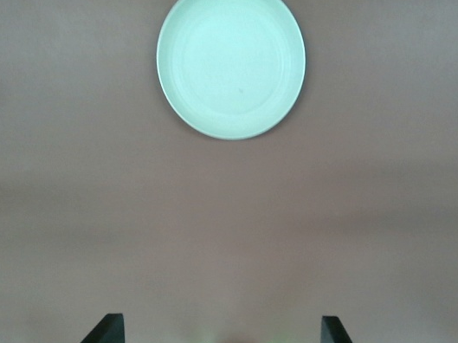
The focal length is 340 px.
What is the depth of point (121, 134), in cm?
56.5
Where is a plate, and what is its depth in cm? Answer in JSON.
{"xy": [231, 50], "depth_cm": 52.1}
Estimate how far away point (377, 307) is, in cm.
67.1
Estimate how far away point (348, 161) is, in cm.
57.7
